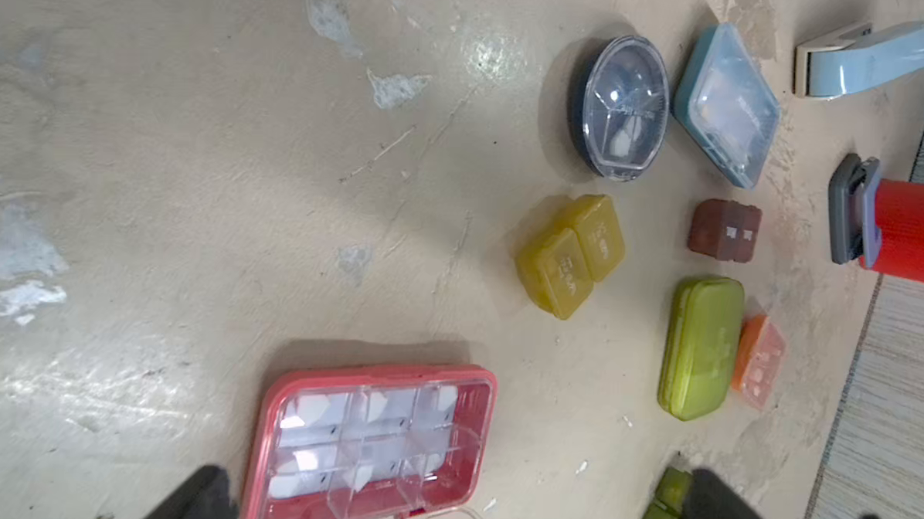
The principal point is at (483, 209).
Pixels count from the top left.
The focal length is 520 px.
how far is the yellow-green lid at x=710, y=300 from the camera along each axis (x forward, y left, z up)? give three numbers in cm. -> [36.8, -17.7, -6.6]
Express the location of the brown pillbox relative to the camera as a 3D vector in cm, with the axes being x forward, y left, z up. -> [35.7, -18.2, -1.4]
